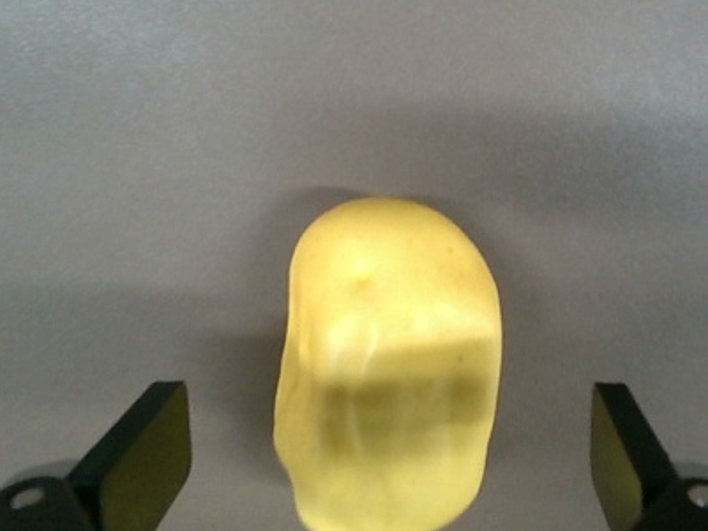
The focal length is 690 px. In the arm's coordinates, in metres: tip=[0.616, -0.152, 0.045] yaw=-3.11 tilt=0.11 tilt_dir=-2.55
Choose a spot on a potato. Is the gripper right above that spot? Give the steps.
Potato: at (387, 396)
Spot straight below the gripper: (391, 428)
Offset right in the image ≈ -0.001 m
Offset up in the image ≈ 0.012 m
Image right, in the arm's axes = (cos(yaw), sin(yaw)) = (cos(-3.11), sin(-3.11)) = (-1.000, -0.032)
Image up, in the arm's axes = (-sin(yaw), cos(yaw)) = (0.032, -1.000)
Move = offset right × image right + offset up × image up = -0.001 × (-1.000, -0.032) + 0.012 × (0.032, -1.000) = (0.001, -0.012) m
Goal = tip + move = (0.616, -0.152) + (0.001, -0.012) = (0.617, -0.164) m
Length of the move = √(0.001² + (-0.012)²) = 0.012 m
Lined up (within 0.02 m)? 0.012 < 0.02, so yes
